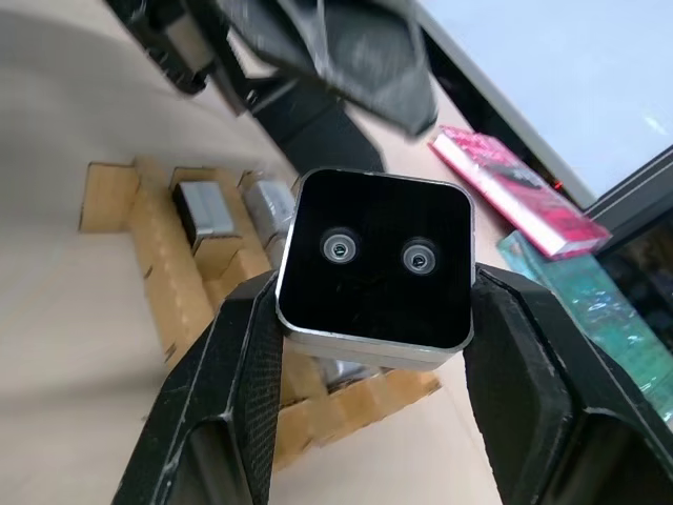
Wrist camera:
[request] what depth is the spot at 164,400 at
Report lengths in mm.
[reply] 62 millimetres, roughly.
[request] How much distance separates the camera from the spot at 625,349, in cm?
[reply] Depth: 44.6 centimetres.
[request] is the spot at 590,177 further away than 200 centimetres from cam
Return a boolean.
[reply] False
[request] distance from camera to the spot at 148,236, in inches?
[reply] Roughly 8.8 inches from the viewpoint.
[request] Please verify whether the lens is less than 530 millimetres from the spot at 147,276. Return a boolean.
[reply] True
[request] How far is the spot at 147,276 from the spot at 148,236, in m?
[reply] approx 0.023 metres
